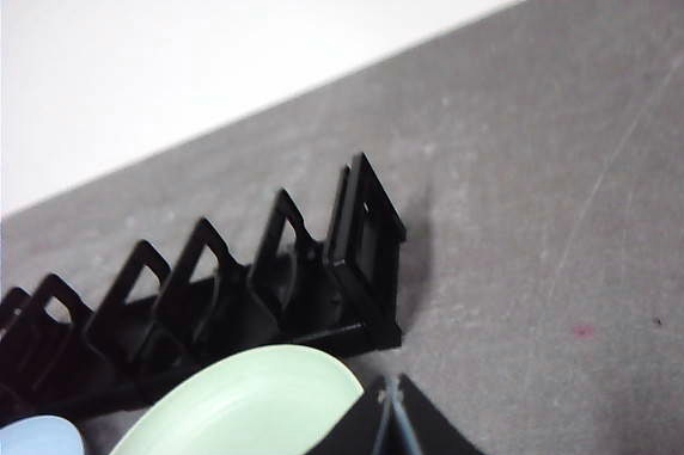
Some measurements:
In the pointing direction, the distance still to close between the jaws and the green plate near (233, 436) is 190 mm.
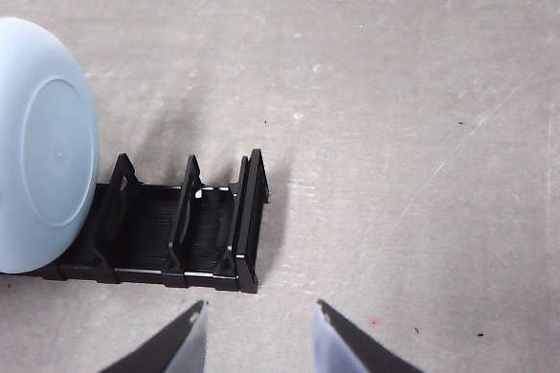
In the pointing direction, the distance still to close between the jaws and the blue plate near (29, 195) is 200 mm.
